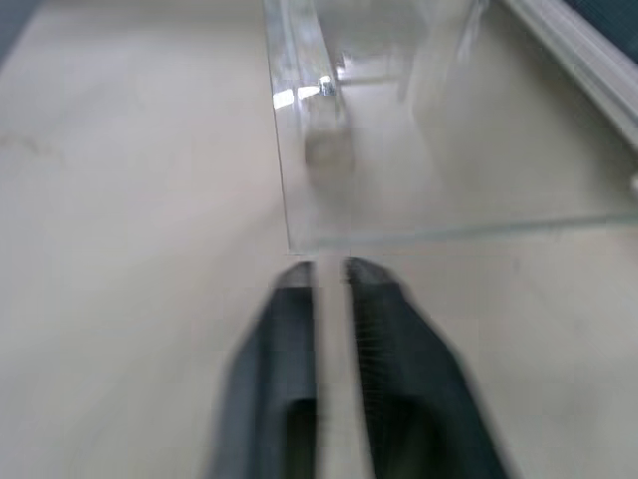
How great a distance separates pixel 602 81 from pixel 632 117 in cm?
2.2

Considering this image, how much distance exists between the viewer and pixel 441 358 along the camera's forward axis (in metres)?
0.067

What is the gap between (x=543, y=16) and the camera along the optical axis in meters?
0.189

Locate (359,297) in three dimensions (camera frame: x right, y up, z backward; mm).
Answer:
(10, -12, -83)

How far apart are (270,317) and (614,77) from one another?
7.07 inches

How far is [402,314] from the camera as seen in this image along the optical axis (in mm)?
73

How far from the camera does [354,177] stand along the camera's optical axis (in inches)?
6.49

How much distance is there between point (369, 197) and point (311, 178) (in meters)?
0.025

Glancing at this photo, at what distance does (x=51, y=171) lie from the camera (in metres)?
0.170

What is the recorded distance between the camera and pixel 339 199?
0.517 feet

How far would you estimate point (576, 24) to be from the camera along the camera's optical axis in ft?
0.584

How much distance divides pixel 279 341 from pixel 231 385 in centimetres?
1.1

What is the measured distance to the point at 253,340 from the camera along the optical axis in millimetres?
71

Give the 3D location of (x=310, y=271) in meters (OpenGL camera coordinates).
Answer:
(-0.001, -0.007, -0.089)

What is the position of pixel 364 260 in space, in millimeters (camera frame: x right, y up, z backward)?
(12, -5, -96)

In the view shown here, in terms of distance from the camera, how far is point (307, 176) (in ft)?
0.541

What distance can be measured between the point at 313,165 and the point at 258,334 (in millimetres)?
109
